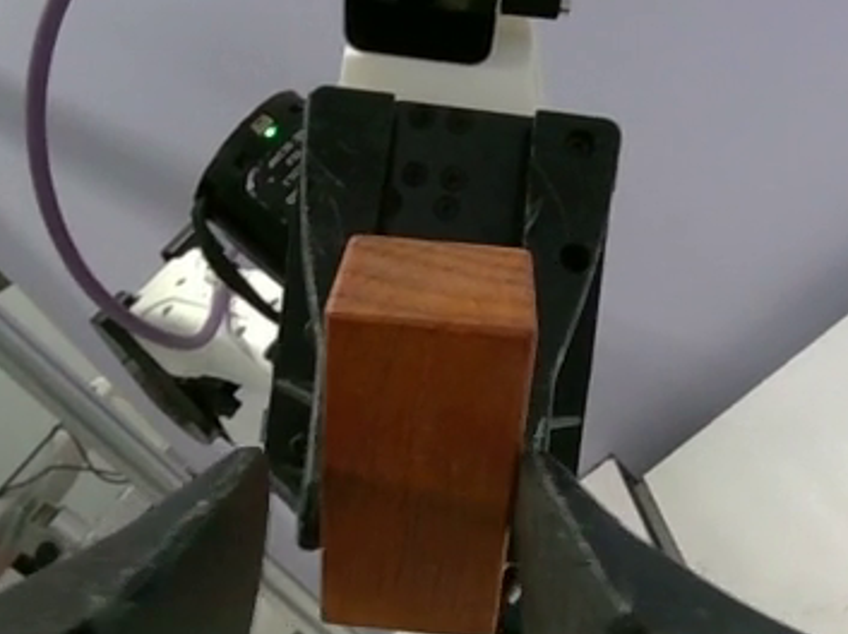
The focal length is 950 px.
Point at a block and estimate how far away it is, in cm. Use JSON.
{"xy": [424, 431], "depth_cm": 14.4}
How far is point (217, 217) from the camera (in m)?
0.332
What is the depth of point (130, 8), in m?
0.739
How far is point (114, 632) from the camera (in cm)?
8.0
